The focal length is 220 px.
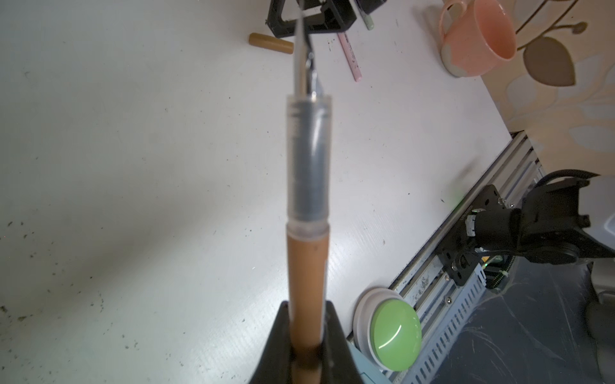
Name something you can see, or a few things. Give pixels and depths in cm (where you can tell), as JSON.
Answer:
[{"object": "brown pen", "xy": [307, 259]}, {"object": "orange mug", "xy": [479, 36], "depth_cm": 34.4}]

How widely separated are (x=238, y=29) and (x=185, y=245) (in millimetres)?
251

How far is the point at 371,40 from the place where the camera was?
355 mm

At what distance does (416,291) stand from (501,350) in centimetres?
20.4

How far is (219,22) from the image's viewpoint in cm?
26.3

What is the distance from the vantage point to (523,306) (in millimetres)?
396

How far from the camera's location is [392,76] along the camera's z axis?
14.22 inches

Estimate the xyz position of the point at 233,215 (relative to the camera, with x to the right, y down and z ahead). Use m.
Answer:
(-0.082, 0.025, 0.236)

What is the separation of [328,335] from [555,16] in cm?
66.1

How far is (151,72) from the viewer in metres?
0.23

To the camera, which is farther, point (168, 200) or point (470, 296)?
point (470, 296)

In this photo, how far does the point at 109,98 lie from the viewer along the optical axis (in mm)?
209

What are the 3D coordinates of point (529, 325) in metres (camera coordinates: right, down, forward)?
(0.411, 0.231, 0.394)

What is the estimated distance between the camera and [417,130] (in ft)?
1.20

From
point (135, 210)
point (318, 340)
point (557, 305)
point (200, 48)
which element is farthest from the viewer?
point (557, 305)

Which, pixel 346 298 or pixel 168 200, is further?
pixel 346 298

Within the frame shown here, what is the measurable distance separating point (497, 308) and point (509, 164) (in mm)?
279

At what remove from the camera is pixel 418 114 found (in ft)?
1.22
